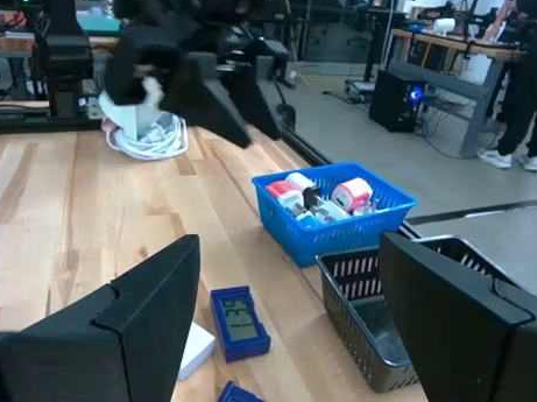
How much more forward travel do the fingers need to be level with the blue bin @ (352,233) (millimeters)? 247mm.
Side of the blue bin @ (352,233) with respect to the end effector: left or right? Right.
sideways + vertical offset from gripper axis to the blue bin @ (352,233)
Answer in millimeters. Right: 80mm, down: 117mm.
